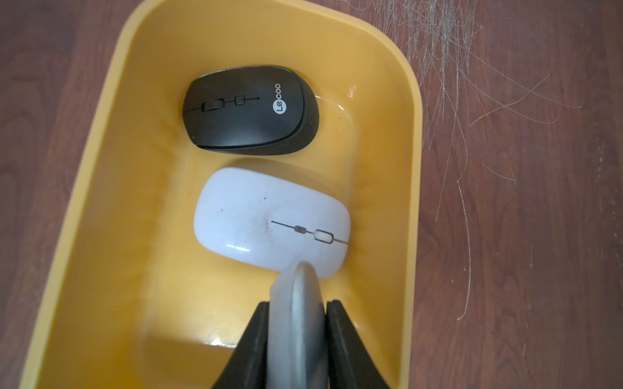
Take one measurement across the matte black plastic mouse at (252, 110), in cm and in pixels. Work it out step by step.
Actual size ≈ 9.5 cm
Edge pixels: (182, 110), (318, 110)
Size in pixels = 318 − 182 = 136 px
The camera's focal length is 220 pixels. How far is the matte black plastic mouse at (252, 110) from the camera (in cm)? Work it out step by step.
Depth = focal length × actual size ÷ size in pixels = 220 × 9.5 ÷ 136 = 15.4 cm
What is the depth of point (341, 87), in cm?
17.3
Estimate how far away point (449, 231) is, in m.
0.200
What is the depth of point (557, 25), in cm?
26.3
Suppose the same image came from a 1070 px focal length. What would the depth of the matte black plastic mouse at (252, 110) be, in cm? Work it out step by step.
Depth = focal length × actual size ÷ size in pixels = 1070 × 9.5 ÷ 136 = 74.7 cm
